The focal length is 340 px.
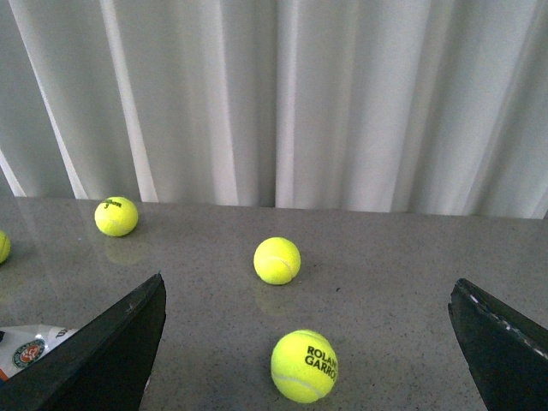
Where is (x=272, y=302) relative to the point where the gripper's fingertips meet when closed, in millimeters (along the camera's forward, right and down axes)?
(368, -10, 105)

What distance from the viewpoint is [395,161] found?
24.94 inches

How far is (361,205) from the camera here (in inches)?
27.56

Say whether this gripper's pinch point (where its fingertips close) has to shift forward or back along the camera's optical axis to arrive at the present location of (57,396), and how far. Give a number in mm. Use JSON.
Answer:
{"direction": "back", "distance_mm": 42}

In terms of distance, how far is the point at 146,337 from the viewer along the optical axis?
0.088m

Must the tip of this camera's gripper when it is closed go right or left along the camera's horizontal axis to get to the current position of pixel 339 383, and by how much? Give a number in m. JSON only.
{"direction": "right", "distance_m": 0.063}

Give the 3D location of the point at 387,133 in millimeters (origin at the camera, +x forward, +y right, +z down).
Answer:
(607, 201, -137)

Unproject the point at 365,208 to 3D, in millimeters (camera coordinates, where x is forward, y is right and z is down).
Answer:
(700, 186, -3)

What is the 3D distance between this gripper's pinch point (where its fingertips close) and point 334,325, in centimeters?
36.5

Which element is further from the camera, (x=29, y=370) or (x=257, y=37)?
(x=257, y=37)

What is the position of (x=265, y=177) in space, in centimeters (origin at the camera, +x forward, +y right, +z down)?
(69.6, -1.9, -6.5)

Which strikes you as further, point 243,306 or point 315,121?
point 315,121

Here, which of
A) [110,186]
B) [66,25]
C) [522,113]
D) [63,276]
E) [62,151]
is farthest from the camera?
[110,186]

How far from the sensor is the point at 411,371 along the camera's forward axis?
382 mm

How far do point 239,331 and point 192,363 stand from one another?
6.7 cm

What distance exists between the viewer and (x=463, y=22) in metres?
0.524

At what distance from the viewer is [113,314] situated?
0.261 feet

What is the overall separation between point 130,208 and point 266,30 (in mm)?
373

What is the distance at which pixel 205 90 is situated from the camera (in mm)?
596

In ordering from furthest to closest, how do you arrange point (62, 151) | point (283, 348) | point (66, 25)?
point (62, 151), point (66, 25), point (283, 348)

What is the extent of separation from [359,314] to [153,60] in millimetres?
513

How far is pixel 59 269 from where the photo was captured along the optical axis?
1.723 feet

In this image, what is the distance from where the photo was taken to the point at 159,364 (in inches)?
15.15

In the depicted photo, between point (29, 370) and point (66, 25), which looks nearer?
point (29, 370)

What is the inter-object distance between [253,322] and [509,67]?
1.785 feet

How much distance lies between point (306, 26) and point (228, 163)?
0.269 metres
